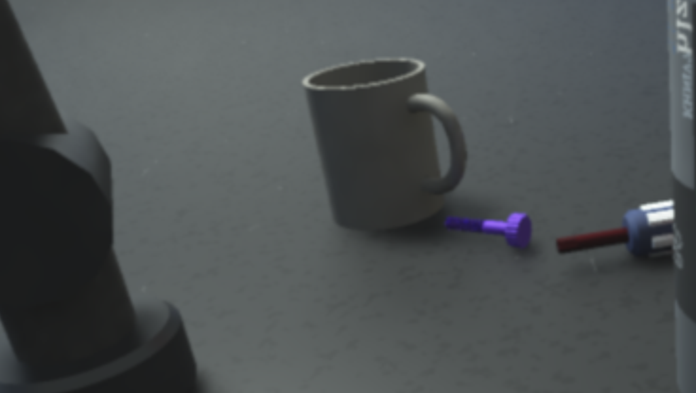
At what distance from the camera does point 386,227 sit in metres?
0.547

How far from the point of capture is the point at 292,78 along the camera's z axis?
104.3 cm

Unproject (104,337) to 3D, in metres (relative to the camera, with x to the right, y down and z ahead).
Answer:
(-0.099, 0.060, 0.381)

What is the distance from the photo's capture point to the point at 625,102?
728 millimetres

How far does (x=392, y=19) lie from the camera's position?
4.447ft

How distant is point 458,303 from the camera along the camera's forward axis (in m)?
0.433

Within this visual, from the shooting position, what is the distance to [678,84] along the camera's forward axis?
276 mm

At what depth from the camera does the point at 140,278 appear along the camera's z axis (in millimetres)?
543

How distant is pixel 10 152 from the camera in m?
0.339
